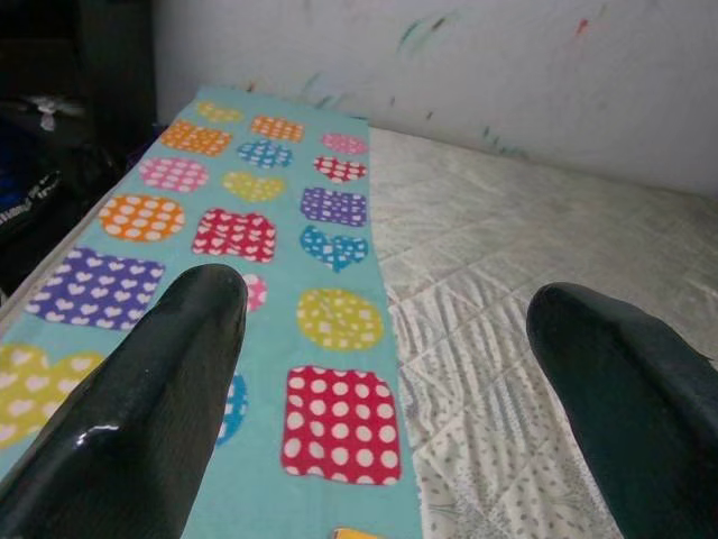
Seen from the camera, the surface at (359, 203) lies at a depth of 0.964 m.
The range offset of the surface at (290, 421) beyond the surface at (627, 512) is 0.440 m.
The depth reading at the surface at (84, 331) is 0.543 m.
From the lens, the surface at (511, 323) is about 0.756 m away.
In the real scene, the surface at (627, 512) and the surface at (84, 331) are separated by 0.604 m, point to point.
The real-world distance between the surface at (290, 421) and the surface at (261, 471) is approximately 0.064 m.
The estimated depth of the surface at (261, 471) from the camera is 0.461 m.
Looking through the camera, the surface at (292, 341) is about 0.610 m away.
